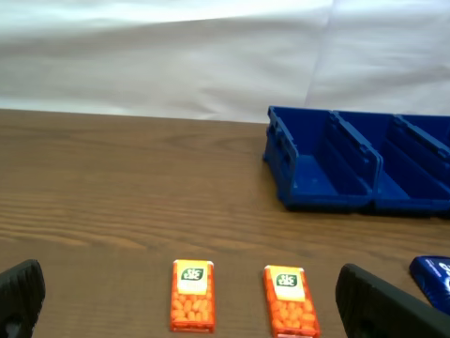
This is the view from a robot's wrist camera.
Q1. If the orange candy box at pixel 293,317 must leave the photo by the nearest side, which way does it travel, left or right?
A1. Right.

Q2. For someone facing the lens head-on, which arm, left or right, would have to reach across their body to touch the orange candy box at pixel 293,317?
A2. Right.

